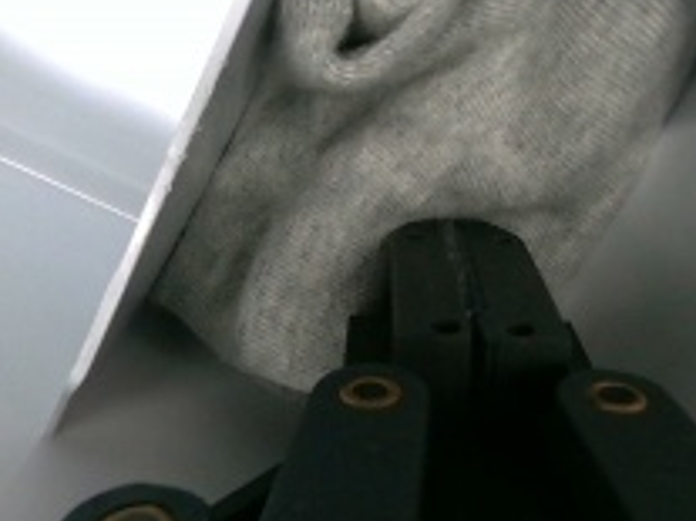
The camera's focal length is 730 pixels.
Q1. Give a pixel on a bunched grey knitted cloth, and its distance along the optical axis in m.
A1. [469, 85], 0.087 m

